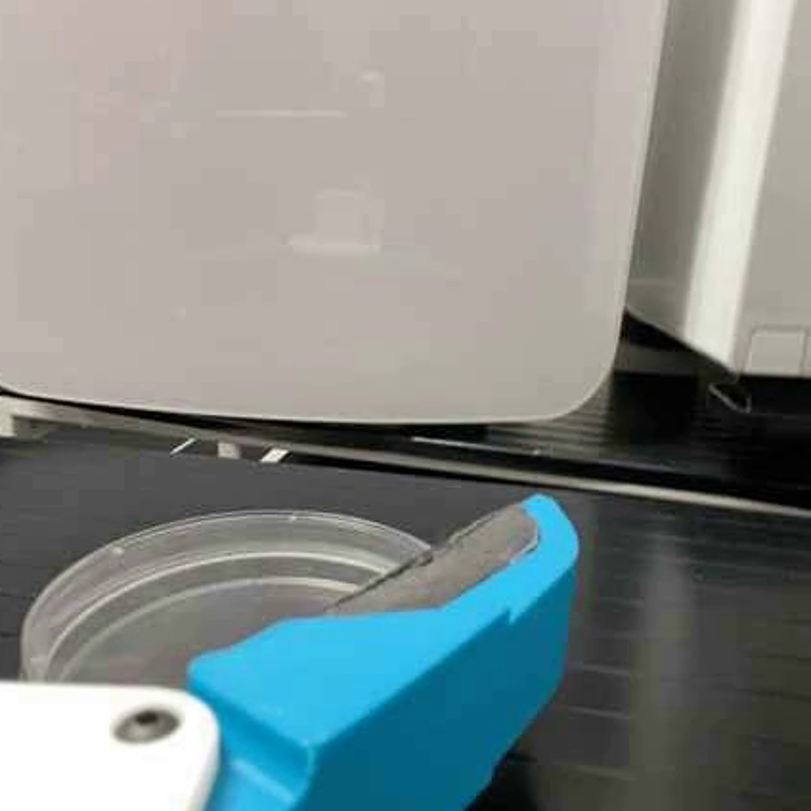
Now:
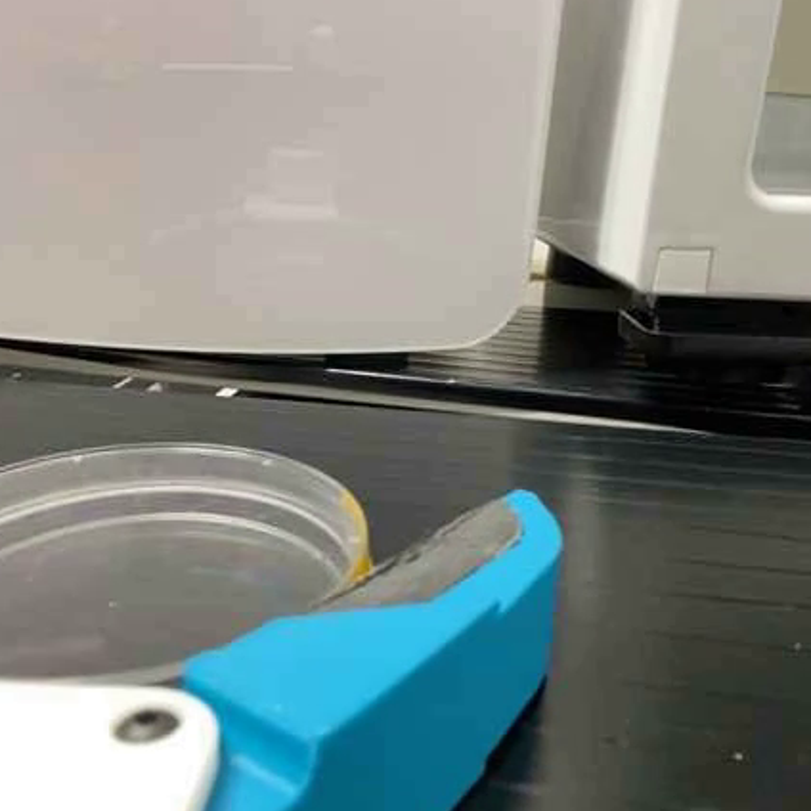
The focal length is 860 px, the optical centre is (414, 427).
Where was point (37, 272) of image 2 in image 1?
[140, 342]
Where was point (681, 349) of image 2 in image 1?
[773, 428]
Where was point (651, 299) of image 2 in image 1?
[742, 376]
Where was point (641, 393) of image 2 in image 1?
[729, 470]
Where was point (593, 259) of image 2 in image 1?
[682, 334]
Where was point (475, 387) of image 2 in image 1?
[560, 458]
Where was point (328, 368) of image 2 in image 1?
[412, 437]
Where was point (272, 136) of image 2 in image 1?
[369, 216]
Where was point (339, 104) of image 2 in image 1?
[435, 186]
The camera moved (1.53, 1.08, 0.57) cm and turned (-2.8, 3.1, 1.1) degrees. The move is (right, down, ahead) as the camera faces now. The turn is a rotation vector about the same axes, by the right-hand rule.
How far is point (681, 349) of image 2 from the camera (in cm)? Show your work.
In image 1: (773, 428)
Lens distortion: small
Without the rotation = (773, 428) rotated by (2.8, -3.1, -1.1) degrees = (719, 380)
Shift in x = 719 - 681 = 38 px
Pixels from centre = 719 - 414 = 305 px
Depth = (focal length * move right - pixels from centre * move ahead) / shift = (860 * 1.53 - 305 * 0.57) / 38 = (1315.8 - 173.85) / 38 = 1141.95 / 38 = 30.1 cm
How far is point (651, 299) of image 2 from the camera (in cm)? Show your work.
In image 1: (742, 376)
Lens distortion: small
Without the rotation = (742, 376) rotated by (2.8, -3.1, -1.1) degrees = (690, 329)
Shift in x = 690 - 651 = 39 px
Pixels from centre = 690 - 414 = 276 px
Depth = (focal length * move right - pixels from centre * move ahead) / shift = (860 * 1.53 - 276 * 0.57) / 39 = (1315.8 - 157.32) / 39 = 1158.48 / 39 = 29.7 cm
